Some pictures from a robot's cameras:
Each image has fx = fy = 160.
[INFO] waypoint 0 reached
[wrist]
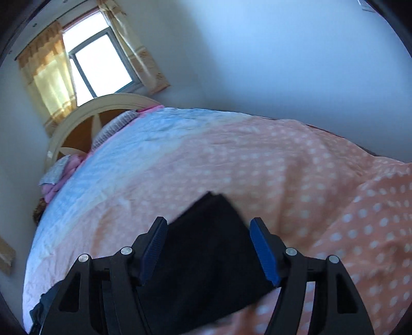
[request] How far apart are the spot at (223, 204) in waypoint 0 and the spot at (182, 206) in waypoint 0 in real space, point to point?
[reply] About 0.068 m.
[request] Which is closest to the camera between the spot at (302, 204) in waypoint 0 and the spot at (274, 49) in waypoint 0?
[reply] The spot at (302, 204) in waypoint 0.
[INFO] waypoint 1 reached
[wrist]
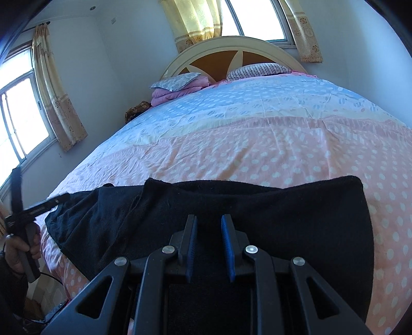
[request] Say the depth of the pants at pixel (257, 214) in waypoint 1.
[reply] About 0.117 m.
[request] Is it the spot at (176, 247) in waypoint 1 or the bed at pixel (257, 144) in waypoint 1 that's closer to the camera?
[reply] The spot at (176, 247) in waypoint 1.
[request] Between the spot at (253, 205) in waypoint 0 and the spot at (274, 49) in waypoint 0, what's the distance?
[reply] About 1.145 m.
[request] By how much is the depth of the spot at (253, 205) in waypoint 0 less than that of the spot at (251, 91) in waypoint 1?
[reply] 0.444 m.
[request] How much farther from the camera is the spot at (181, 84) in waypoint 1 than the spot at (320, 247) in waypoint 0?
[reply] 1.052 m.
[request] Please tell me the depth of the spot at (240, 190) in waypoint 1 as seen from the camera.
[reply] About 0.143 m.
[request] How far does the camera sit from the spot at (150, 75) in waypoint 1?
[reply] About 1.572 m.
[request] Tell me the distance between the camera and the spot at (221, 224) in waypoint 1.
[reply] About 0.120 m.
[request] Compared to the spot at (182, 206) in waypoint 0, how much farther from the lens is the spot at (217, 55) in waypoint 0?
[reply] About 0.957 m.
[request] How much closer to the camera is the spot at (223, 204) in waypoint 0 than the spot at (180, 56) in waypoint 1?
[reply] 1.163 m.
